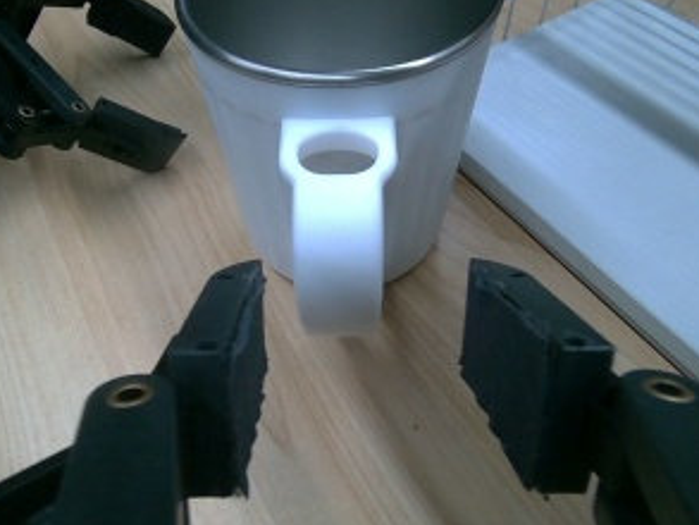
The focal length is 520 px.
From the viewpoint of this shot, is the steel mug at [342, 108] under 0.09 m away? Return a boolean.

False

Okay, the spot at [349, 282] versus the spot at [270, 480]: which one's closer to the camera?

The spot at [349, 282]

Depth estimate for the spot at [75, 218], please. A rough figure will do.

Roughly 0.22 m

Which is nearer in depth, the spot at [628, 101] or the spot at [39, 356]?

The spot at [39, 356]

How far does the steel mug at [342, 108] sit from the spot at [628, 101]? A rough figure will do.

Roughly 0.17 m

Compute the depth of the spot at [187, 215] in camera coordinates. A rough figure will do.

Roughly 0.22 m

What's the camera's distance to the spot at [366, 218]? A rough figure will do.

Roughly 0.11 m

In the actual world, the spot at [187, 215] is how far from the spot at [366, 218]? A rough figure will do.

Roughly 0.13 m

